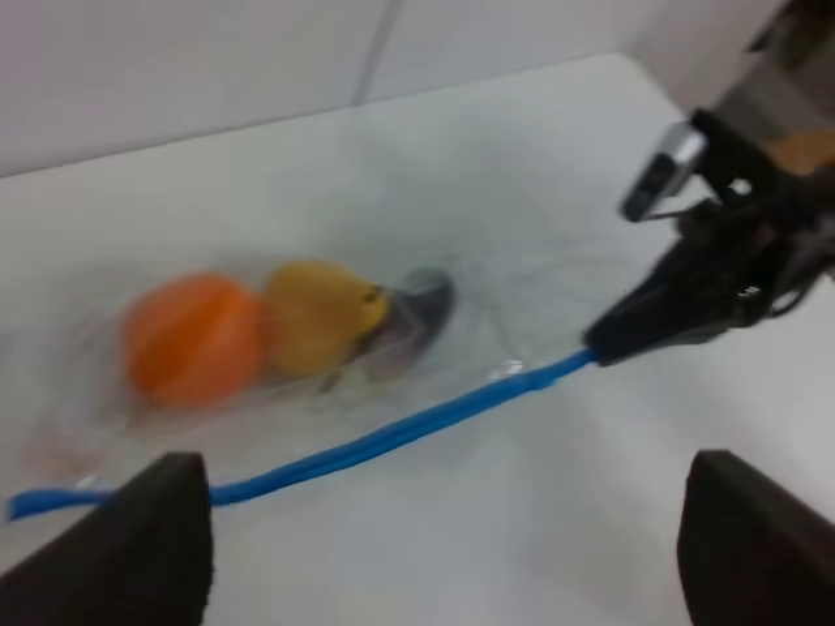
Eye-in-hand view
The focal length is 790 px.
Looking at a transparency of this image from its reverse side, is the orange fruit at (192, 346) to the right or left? right
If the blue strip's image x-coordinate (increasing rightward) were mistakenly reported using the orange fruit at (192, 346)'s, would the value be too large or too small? too large
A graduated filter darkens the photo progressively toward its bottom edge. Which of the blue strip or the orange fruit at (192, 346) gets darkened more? the blue strip
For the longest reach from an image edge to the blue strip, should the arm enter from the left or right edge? right
